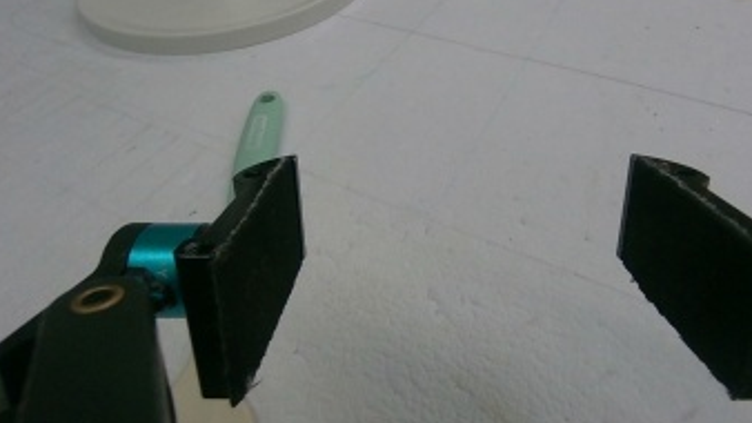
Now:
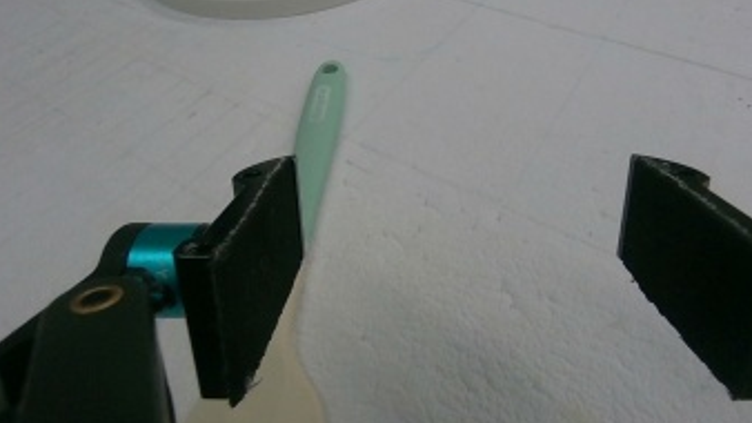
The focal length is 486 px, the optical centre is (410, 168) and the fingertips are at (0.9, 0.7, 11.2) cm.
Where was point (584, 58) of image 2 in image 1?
[508, 78]
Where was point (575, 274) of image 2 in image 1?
[496, 278]
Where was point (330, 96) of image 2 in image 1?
[267, 125]
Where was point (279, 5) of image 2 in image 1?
[219, 40]
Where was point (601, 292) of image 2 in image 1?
[520, 293]
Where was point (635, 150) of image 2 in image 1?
[555, 160]
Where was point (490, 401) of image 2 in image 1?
[415, 402]
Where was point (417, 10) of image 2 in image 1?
[353, 39]
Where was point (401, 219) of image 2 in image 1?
[334, 237]
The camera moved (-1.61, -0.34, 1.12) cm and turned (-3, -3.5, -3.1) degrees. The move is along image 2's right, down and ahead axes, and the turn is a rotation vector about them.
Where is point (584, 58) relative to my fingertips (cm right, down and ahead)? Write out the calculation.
Match in image 1: (508, 78)
Lens distortion: small
With the camera's turn undone = (508, 78) rotated by (3, 3.5, 3.1) degrees = (546, 56)
Disparity in x = 546 - 584 = -38 px
Pixels from centre = 546 - 410 = 136 px
Depth = (focal length × move right - pixels from centre × move ahead) / disparity = (486 × (-1.61) - 136 × 1.12) / (-38) = (-782.46 - 152.32) / (-38) = -934.78 / (-38) = 24.6 cm
Right of the camera = (x - centre x) × depth / focal length = (584 - 410) × 24.6 / 486 = 8.8 cm
Down from the camera = (y - centre y) × depth / focal length = (58 - 168) × 24.6 / 486 = -5.6 cm
From the fingertips = (right, down, depth) - fingertips = (8.8, -5.6, 24.6) - (0.9, 0.7, 11.2) = (7.9, -6.3, 13.4) cm
Is that point where the fingertips would close? no
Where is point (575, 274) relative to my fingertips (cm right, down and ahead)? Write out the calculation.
Match in image 1: (496, 278)
Lens distortion: small
With the camera's turn undone = (496, 278) rotated by (3, 3.5, 3.1) degrees = (520, 258)
Disparity in x = 520 - 575 = -55 px
Pixels from centre = 520 - 410 = 110 px
Depth = (focal length × move right - pixels from centre × move ahead) / disparity = (486 × (-1.61) - 110 × 1.12) / (-55) = (-782.46 - 123.2) / (-55) = -905.66 / (-55) = 16.5 cm
Right of the camera = (x - centre x) × depth / focal length = (575 - 410) × 16.5 / 486 = 5.6 cm
Down from the camera = (y - centre y) × depth / focal length = (274 - 168) × 16.5 / 486 = 3.6 cm
From the fingertips = (right, down, depth) - fingertips = (5.6, 3.6, 16.5) - (0.9, 0.7, 11.2) = (4.7, 2.9, 5.3) cm
Is that point where the fingertips would close? no
